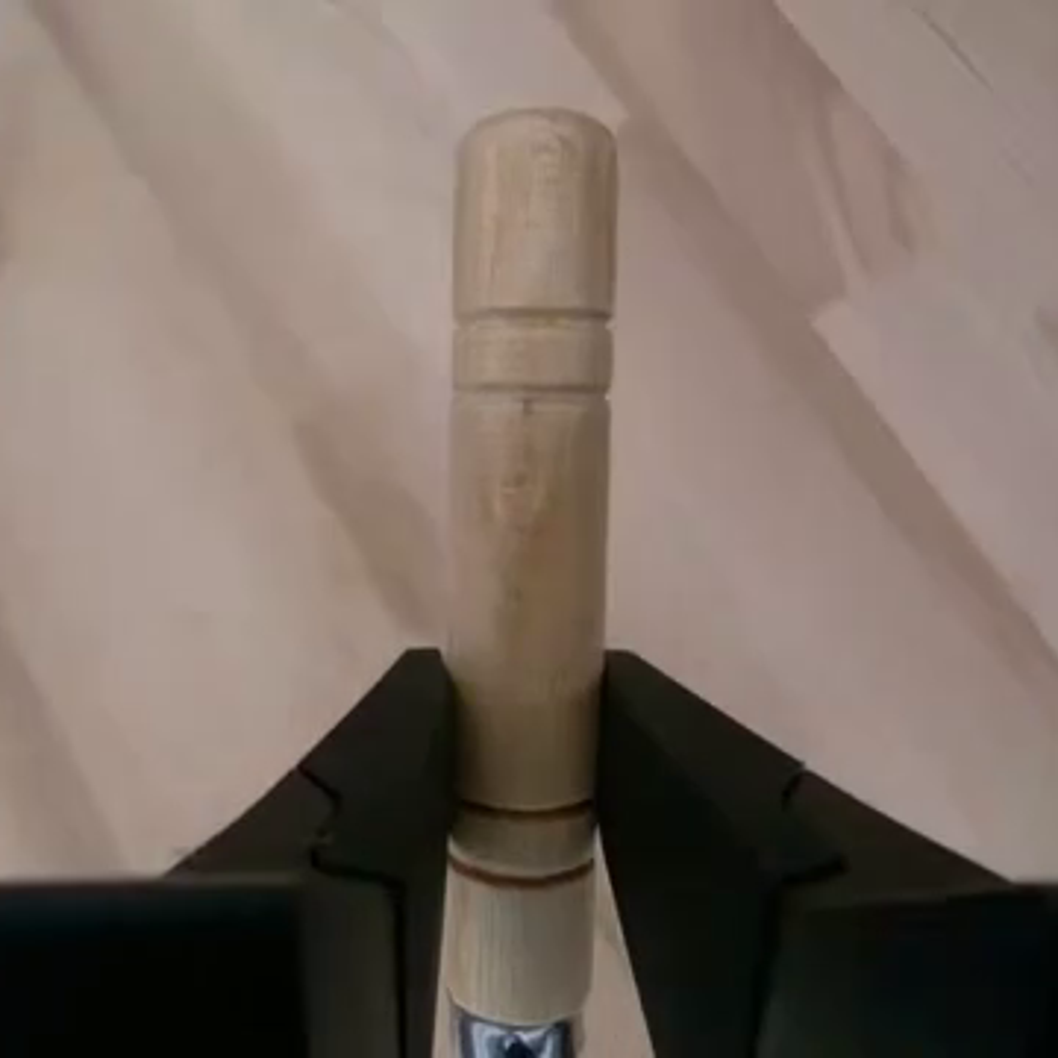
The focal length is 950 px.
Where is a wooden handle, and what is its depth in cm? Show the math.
Location: (536, 180)
Edges: (452, 565), (602, 569)
Apparent size = sqrt((602 - 452)**2 + (569 - 565)**2) = 150 px
Actual size ~ 1.5 cm
Distance = focal length * actual size / apparent size = 950 * 1.5 / 150 = 9.5 cm
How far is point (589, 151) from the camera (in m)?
0.091
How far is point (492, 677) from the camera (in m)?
0.096
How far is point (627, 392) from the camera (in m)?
0.271
